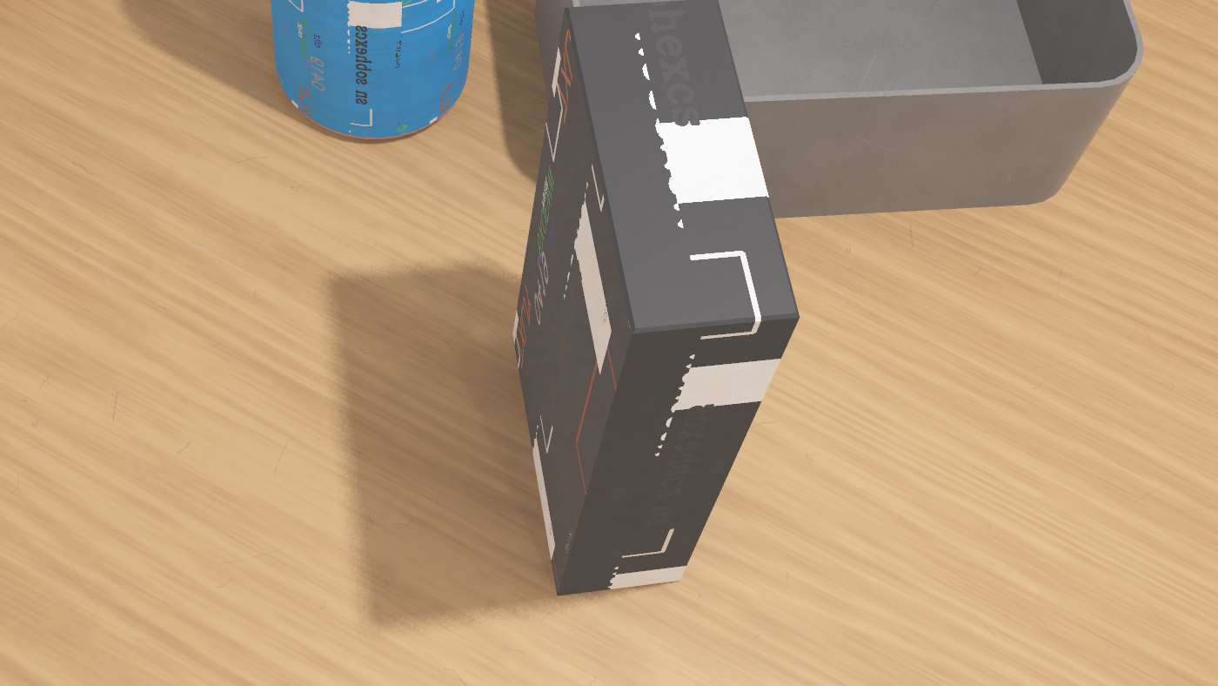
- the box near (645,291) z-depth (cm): 37
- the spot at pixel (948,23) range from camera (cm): 63
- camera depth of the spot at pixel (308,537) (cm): 51
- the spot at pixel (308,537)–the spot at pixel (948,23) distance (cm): 30
